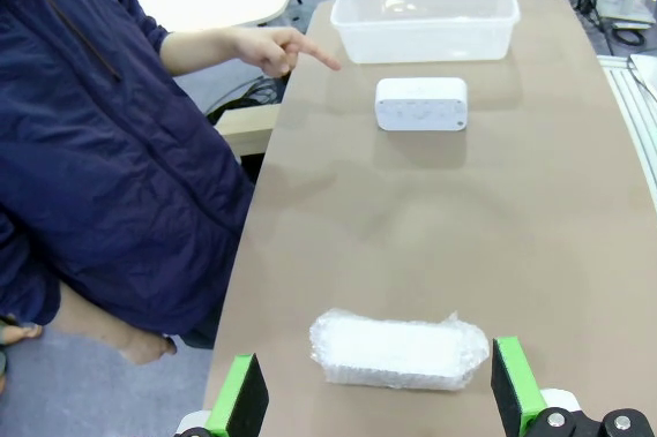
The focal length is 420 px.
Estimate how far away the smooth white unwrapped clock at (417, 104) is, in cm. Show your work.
Real size ~ 13.4 cm
Edges: (374, 104), (467, 104)
Size in the image = 467 - 374 = 93 px
Depth = focal length * real size / size in the image = 420 * 13.4 / 93 = 60.5 cm
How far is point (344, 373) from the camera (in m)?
0.41
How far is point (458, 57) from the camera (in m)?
0.69
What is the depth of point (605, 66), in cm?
86.2
